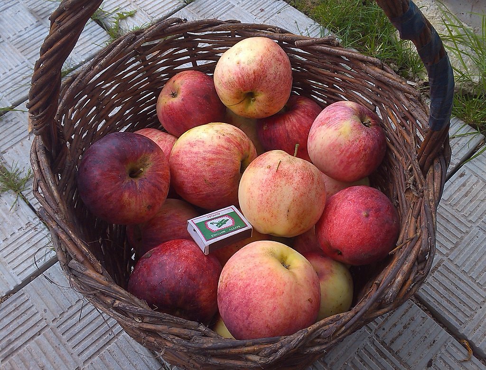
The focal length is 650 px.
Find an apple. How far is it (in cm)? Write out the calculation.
Pixel: (267, 291)
Edges: (218, 300), (318, 283)
Size in the image = √((318 − 218)² + (300 − 283)²) = 101 px
Real size ≈ 7.9 cm
Distance from the camera = focal length × real size / size in the image = 650 × 7.9 / 101 = 50.8 cm
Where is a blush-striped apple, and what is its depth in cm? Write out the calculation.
Pixel: (282, 194)
Edges: (244, 172), (320, 216)
Size in the image = √((320 − 244)² + (216 − 172)²) = 88 px
Real size ≈ 7.5 cm
Distance from the camera = focal length × real size / size in the image = 650 × 7.5 / 88 = 55.4 cm
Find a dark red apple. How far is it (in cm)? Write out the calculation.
Pixel: (178, 280)
Edges: (136, 264), (217, 295)
Size in the image = √((217 − 136)² + (295 − 264)²) = 87 px
Real size ≈ 7.2 cm
Distance from the camera = focal length × real size / size in the image = 650 × 7.2 / 87 = 53.8 cm
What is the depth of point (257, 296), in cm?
50.0
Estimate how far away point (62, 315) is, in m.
0.69
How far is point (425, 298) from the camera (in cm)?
70.2
